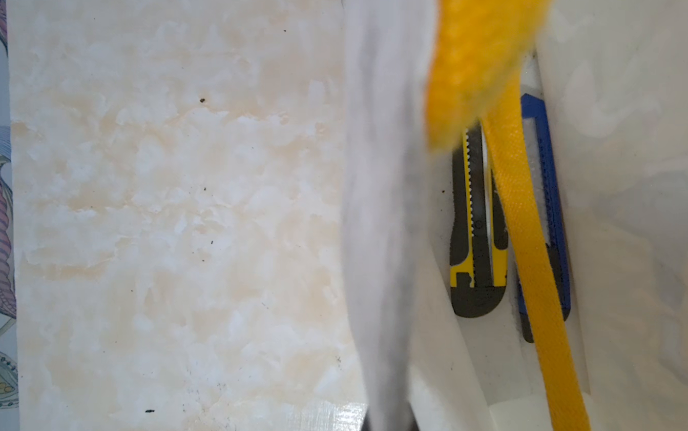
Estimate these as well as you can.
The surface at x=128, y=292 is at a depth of 0.30 metres.
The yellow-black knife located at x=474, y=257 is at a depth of 0.23 metres.
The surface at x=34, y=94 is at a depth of 0.31 metres.
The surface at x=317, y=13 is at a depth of 0.26 metres.
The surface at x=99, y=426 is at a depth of 0.31 metres.
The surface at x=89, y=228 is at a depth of 0.31 metres.
